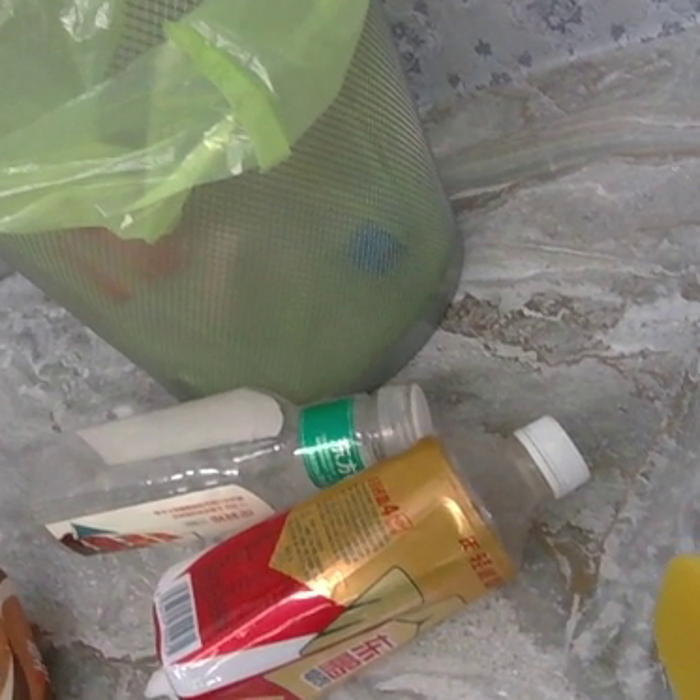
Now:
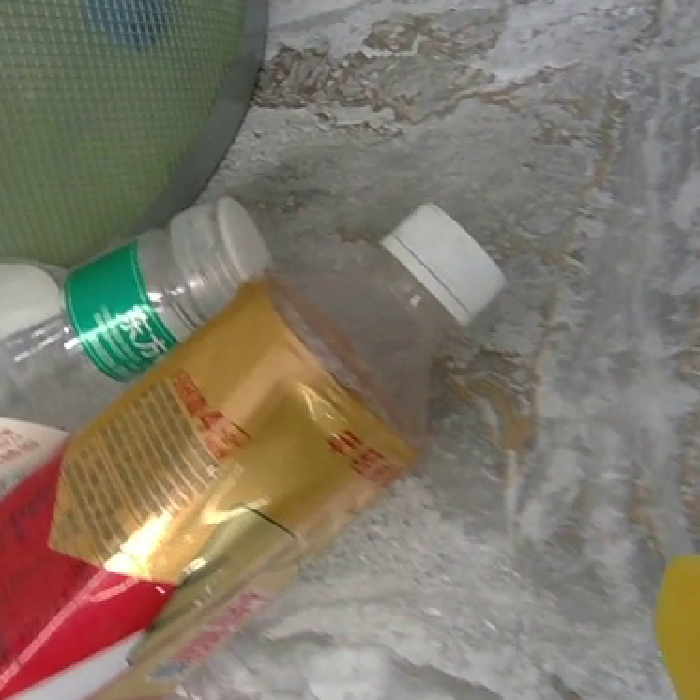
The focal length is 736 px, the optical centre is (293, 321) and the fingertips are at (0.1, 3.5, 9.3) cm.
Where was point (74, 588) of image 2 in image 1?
[281, 593]
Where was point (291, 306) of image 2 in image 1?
[453, 454]
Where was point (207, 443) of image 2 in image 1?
[385, 523]
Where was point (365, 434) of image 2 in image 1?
[483, 544]
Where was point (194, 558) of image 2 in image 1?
[361, 593]
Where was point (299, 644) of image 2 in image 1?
[400, 697]
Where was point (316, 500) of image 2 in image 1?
[444, 577]
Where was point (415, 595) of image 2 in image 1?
[491, 680]
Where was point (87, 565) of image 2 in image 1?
[293, 581]
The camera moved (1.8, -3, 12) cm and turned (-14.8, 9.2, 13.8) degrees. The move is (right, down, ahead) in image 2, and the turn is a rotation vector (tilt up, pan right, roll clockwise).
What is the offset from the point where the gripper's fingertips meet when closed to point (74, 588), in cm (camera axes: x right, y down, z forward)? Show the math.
In image 1: (281, 593)
Lens distortion: small
Without the rotation = (281, 593) rotated by (14.8, -9.2, -13.8) degrees = (206, 404)
Shift in y = 404 − 588 = -184 px
Pixels from centre = 404 − 321 = 83 px
Depth = (focal length × move down − pixels from centre × move ahead) / shift = (736 × (-3) − 83 × 12) / (-184) = (-2208 − 996) / (-184) = -3204 / (-184) = 17.4 cm
Right of the camera = (x − centre x) × depth / focal length = (74 − 293) × 17.4 / 736 = -5.2 cm
Down from the camera = (y − centre y) × depth / focal length = (588 − 321) × 17.4 / 736 = 6.3 cm
Offset = (right, down, depth) − fingertips = (-5.2, 6.3, 17.4) − (0.1, 3.5, 9.3) = (-5.3, 2.8, 8.1) cm
Between the fingers? no
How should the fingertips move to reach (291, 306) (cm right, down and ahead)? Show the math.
In image 1: (453, 454)
Lens distortion: small
Without the rotation = (453, 454) rotated by (14.8, -9.2, -13.8) degrees = (336, 236)
Shift in y = 236 − 306 = -70 px
Pixels from centre = 236 − 321 = -85 px
Depth = (focal length × move down − pixels from centre × move ahead) / shift = (736 × (-3) − (-85) × 12) / (-70) = (-2208 − (-1020)) / (-70) = -1188 / (-70) = 17.0 cm
Right of the camera = (x − centre x) × depth / focal length = (291 − 293) × 17.0 / 736 = 0.0 cm
Down from the camera = (y − centre y) × depth / focal length = (306 − 321) × 17.0 / 736 = -0.3 cm
Offset = (right, down, depth) − fingertips = (0.0, -0.3, 17.0) − (0.1, 3.5, 9.3) = (-0.1, -3.8, 7.7) cm
Between the fingers? no
